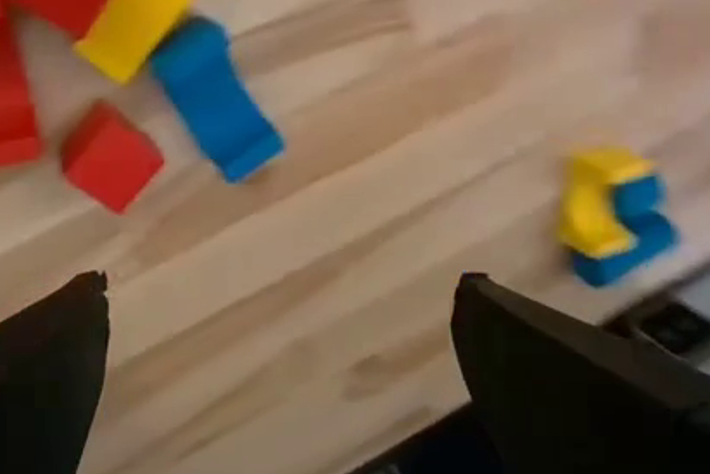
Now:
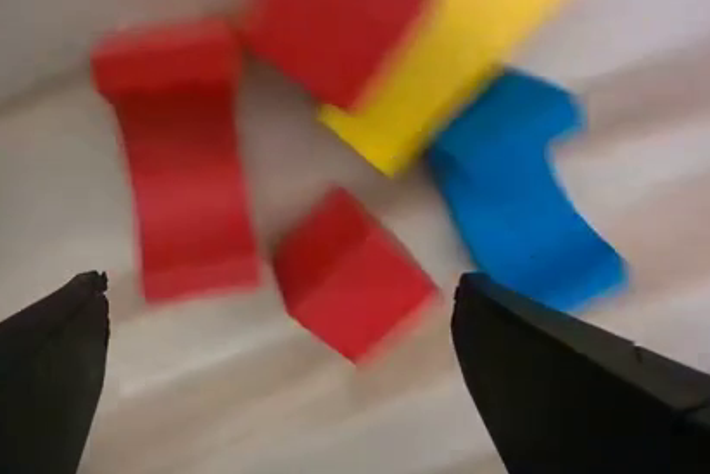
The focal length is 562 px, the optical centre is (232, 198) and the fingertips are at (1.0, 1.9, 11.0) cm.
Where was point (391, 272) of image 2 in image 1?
[140, 154]
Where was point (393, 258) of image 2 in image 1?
[141, 145]
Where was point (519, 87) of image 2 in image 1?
[201, 27]
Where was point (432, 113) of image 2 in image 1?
[147, 45]
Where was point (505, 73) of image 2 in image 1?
[196, 20]
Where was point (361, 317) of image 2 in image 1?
[116, 179]
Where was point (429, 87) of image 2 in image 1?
[140, 27]
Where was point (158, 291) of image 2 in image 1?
out of view
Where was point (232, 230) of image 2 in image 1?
[21, 120]
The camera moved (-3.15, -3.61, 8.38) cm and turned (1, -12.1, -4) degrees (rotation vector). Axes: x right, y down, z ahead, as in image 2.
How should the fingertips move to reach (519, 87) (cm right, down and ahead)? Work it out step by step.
Match in image 1: (201, 27)
Lens distortion: small
With the camera's turn undone = (201, 27) rotated by (-1, 12.1, 4) degrees = (332, 38)
Disparity in x = 332 - 519 = -187 px
Pixels from centre = 332 - 232 = 100 px
Depth = (focal length × move right - pixels from centre × move ahead) / disparity = (562 × (-3.15) - 100 × 8.38) / (-187) = (-1770.3 - 838) / (-187) = -2608.3 / (-187) = 13.9 cm
Right of the camera = (x - centre x) × depth / focal length = (519 - 232) × 13.9 / 562 = 7.1 cm
Down from the camera = (y - centre y) × depth / focal length = (87 - 198) × 13.9 / 562 = -2.7 cm
From the fingertips = (right, down, depth) - fingertips = (7.1, -2.7, 13.9) - (1.0, 1.9, 11.0) = (6.1, -4.6, 2.9) cm
Is that point where the fingertips would close? no
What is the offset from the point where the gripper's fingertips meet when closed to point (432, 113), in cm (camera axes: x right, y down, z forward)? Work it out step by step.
Match in image 1: (147, 45)
Lens distortion: small
With the camera's turn undone = (147, 45) rotated by (-1, 12.1, 4) degrees = (277, 55)
Disparity in x = 277 - 432 = -155 px
Pixels from centre = 277 - 232 = 45 px
Depth = (focal length × move right - pixels from centre × move ahead) / disparity = (562 × (-3.15) - 45 × 8.38) / (-155) = (-1770.3 - 377.1) / (-155) = -2147.4 / (-155) = 13.9 cm
Right of the camera = (x - centre x) × depth / focal length = (432 - 232) × 13.9 / 562 = 4.9 cm
Down from the camera = (y - centre y) × depth / focal length = (113 - 198) × 13.9 / 562 = -2.1 cm
From the fingertips = (right, down, depth) - fingertips = (4.9, -2.1, 13.9) - (1.0, 1.9, 11.0) = (3.9, -4.0, 2.9) cm
Is that point where the fingertips would close? no
